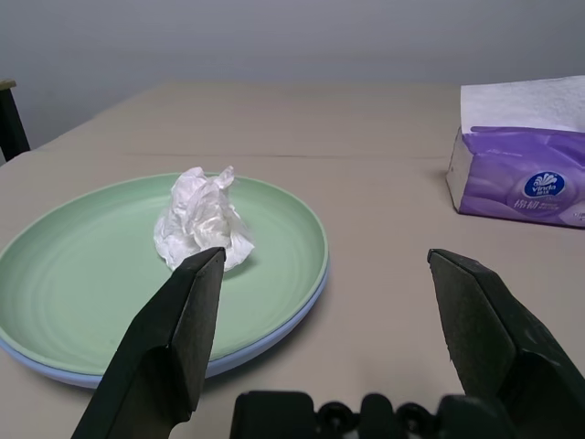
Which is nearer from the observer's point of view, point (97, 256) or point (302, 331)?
point (302, 331)

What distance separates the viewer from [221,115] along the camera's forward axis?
0.645m

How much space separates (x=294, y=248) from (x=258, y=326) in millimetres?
67

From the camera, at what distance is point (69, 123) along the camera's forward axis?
1447 millimetres

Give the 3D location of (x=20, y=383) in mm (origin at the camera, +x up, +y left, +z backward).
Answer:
(-75, 128, -167)

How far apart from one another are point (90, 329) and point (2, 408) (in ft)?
0.145

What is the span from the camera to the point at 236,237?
224 millimetres

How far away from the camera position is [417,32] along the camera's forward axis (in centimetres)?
128.3

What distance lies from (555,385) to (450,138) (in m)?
0.531

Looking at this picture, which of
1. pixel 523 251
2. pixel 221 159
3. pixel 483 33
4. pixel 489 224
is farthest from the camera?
pixel 483 33

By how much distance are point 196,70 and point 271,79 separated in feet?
0.936

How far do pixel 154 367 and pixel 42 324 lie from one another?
143mm

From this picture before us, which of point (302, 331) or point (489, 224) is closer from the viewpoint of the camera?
point (302, 331)

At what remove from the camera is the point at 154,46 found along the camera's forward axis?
1.310 metres

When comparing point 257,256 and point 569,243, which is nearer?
point 257,256

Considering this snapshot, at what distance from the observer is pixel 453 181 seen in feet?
1.153

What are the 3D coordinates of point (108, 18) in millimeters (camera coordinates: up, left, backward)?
(729, 658, -1263)

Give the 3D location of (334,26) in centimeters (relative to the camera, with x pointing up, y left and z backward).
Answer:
(70.2, -14.7, -127.6)

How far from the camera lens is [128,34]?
1290mm

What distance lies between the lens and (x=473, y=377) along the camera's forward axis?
8.9cm

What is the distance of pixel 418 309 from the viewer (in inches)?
8.48

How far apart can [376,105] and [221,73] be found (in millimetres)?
832

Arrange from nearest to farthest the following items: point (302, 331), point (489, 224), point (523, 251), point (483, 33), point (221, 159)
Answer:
point (302, 331) → point (523, 251) → point (489, 224) → point (221, 159) → point (483, 33)
